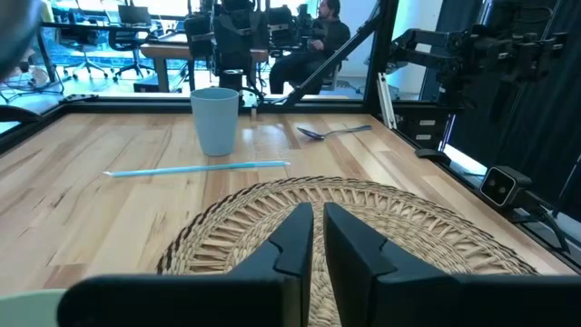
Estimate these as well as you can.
Distance between end-effector fingertips and the cup at column 214, row 100? Use cm. Just the number. -> 39.0
For alignment with the thin light blue utensil, is a rightward move of the end effector required? Write 1 for yes and 0 for no. -> 0
In the approach direction, what's the distance between the fingertips and the thin light blue utensil? Use cm. Just the number. -> 36.3
